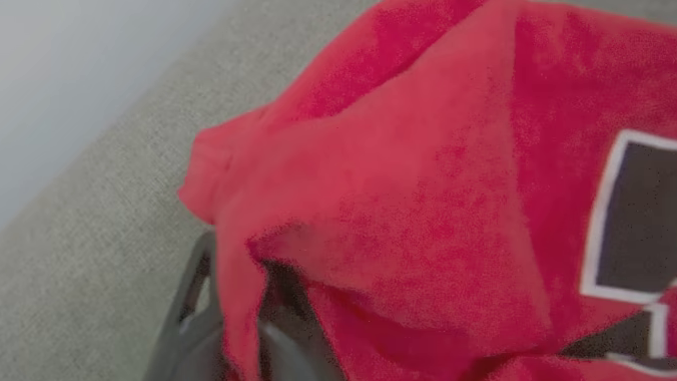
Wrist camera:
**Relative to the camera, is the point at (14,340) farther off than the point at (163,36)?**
no

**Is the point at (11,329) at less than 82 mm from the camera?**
no

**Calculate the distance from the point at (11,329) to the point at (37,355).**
approximately 23 mm

